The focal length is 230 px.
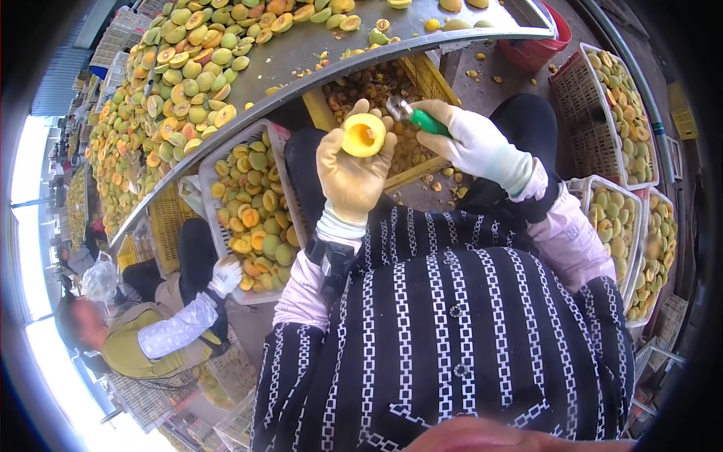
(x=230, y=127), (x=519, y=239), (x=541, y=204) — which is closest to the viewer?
(x=541, y=204)

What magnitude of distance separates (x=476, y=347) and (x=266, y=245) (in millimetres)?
641

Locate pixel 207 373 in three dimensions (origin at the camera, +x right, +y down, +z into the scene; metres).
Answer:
(-0.878, 0.851, 0.924)

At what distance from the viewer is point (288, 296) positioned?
30.3cm

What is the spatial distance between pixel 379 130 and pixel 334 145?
0.192 feet

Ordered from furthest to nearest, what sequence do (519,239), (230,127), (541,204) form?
(230,127), (519,239), (541,204)

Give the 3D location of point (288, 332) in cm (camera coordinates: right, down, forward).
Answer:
(-8.7, 13.0, 25.4)

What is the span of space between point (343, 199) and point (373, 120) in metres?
0.11

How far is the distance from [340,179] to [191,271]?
0.70 m

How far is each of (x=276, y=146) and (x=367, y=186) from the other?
0.41 metres

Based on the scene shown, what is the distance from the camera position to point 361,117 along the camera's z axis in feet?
0.86

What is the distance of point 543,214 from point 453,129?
0.469ft

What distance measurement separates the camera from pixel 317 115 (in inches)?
22.20

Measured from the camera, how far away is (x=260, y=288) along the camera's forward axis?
0.74m

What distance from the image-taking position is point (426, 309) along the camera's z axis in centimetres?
19.3

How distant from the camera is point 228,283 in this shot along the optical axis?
66.6 centimetres

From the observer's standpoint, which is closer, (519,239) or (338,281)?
(338,281)

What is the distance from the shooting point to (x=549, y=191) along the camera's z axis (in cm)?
18.9

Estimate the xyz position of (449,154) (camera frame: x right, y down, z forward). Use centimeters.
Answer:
(10.0, -8.0, 23.4)

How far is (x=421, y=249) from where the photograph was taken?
0.31m

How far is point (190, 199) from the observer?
2.427 feet
